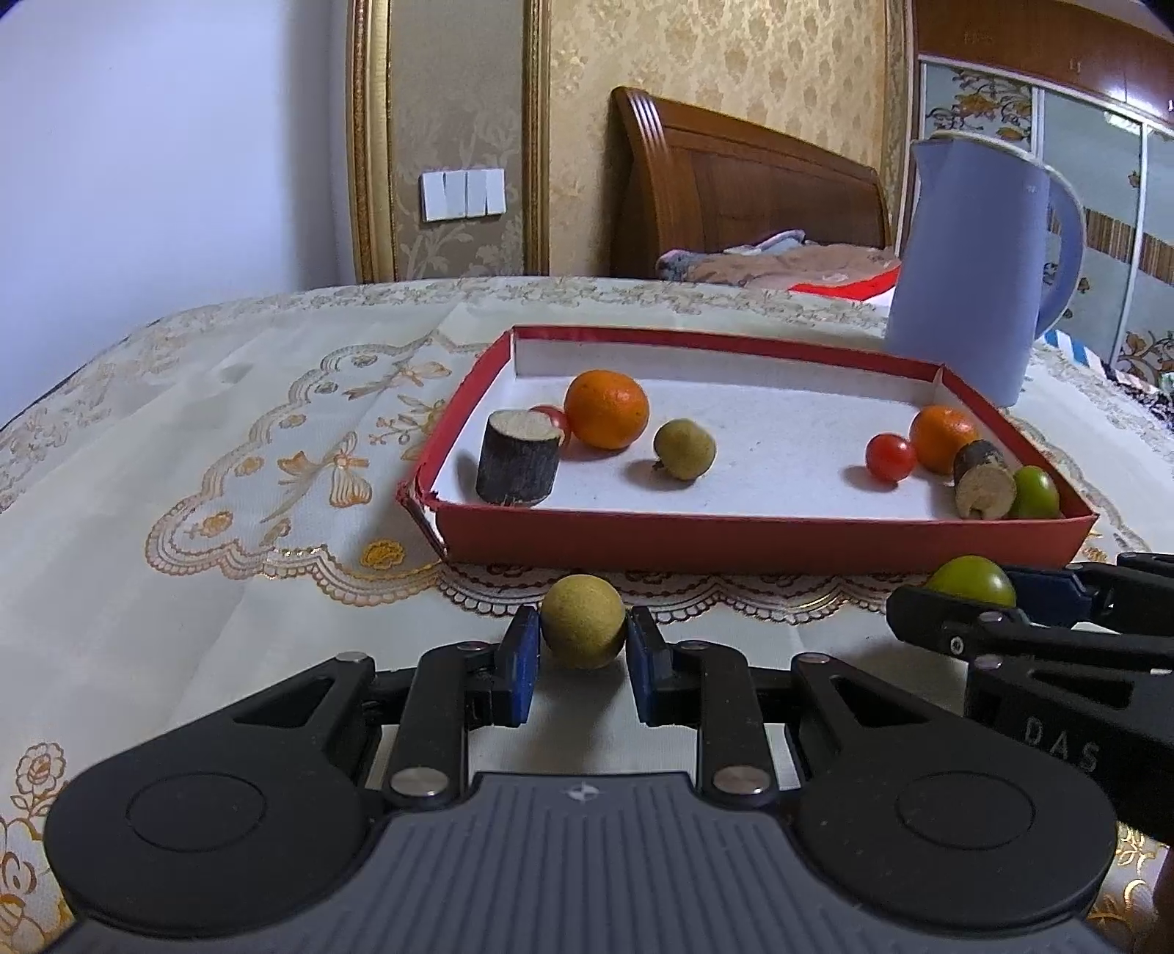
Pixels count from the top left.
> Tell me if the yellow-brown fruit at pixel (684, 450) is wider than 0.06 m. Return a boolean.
false
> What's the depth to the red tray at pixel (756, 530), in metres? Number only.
0.187
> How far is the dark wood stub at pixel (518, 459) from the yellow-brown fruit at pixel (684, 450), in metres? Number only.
0.077
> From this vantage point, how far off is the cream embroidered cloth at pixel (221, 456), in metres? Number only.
0.276
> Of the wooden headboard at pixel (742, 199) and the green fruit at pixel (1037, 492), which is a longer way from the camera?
wooden headboard
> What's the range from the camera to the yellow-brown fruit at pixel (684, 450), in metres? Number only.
0.248
